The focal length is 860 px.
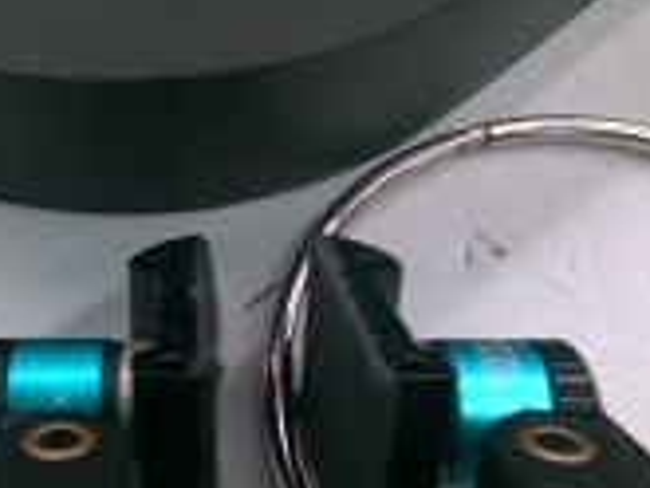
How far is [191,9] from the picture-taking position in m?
0.14

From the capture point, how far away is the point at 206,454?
7.7 centimetres

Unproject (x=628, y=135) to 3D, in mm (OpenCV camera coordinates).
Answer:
(45, -16, 140)

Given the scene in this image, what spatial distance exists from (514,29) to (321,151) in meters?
0.03

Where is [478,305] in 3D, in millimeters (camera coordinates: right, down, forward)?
(21, 9, 123)

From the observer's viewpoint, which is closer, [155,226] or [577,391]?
[577,391]

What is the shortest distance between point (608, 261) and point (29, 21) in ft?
0.31

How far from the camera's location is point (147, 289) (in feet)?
0.28

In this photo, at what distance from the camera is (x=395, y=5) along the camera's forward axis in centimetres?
14.6

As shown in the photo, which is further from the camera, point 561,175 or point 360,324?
point 561,175

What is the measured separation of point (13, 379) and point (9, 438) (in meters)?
0.01

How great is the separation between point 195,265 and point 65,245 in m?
0.04

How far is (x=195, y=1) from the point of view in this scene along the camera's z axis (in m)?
0.14

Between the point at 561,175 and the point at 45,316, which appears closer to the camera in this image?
the point at 45,316

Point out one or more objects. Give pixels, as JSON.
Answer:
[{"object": "large metal key ring", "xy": [506, 127]}]

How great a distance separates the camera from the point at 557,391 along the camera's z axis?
8.0 cm

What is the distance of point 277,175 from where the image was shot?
12.2 centimetres

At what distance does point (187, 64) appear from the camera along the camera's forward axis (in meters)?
0.13
